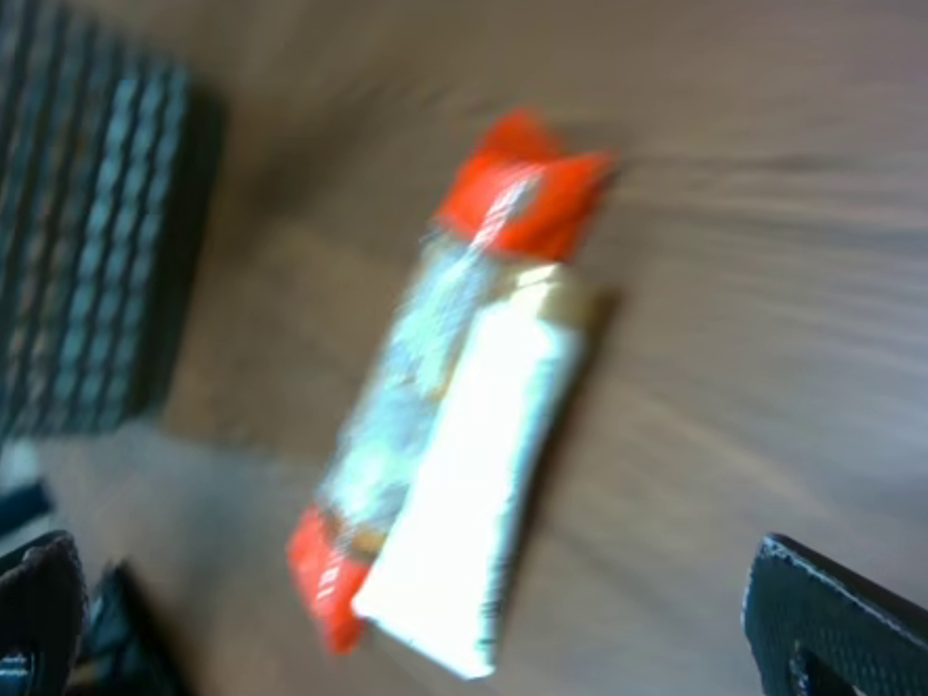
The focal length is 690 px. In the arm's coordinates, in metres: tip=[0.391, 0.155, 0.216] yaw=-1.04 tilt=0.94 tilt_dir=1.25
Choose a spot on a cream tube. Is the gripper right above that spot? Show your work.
Cream tube: at (430, 596)
Going straight down, the gripper lands at: (815, 511)
Offset right in the image ≈ -0.172 m
Offset up in the image ≈ -0.046 m
Image right, in the arm's axes = (cos(yaw), sin(yaw)) = (cos(-1.04), sin(-1.04)) = (0.506, -0.862)
Image up, in the arm's axes = (-sin(yaw), cos(yaw)) = (0.862, 0.506)
Move = offset right · image right + offset up · image up = -0.172 · (0.506, -0.862) + (-0.046) · (0.862, 0.506) = (-0.127, 0.125) m
New position = tip + move = (0.391, 0.155) + (-0.127, 0.125) = (0.264, 0.280) m
Length of the move = √((-0.127)² + 0.125²) = 0.178 m
Lined up (within 0.02 m)? 0.178 ≥ 0.02, so no
